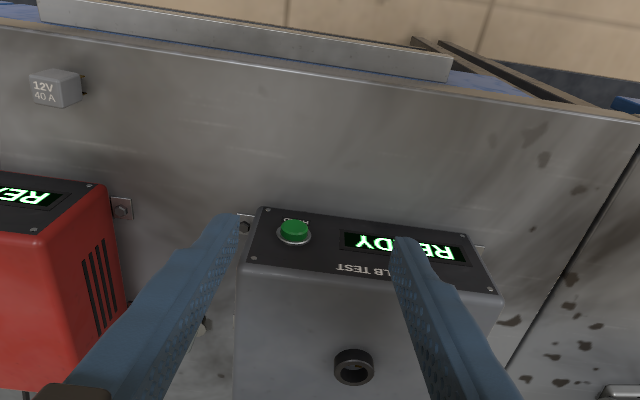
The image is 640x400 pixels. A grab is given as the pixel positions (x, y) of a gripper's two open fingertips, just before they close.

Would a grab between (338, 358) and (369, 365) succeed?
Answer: No

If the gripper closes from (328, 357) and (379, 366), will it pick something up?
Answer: Yes

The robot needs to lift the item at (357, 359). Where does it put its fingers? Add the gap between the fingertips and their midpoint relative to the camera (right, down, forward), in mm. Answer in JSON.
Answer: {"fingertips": [[323, 364], [384, 362]], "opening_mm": 60, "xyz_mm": [33, 159, 360]}

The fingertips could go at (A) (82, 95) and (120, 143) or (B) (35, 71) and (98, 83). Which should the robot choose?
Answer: B

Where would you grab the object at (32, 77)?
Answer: [[40, 39], [99, 122]]

